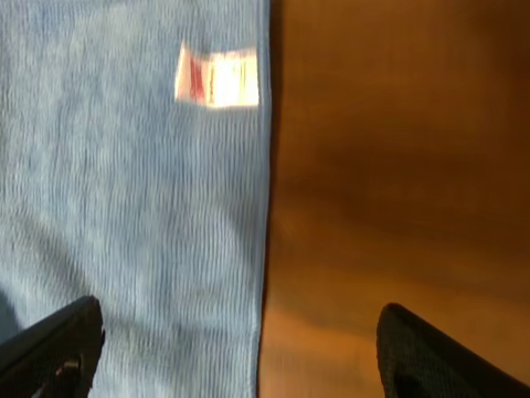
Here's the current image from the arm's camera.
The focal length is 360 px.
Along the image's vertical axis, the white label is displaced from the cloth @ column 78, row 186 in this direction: up.
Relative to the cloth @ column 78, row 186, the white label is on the right in the image.
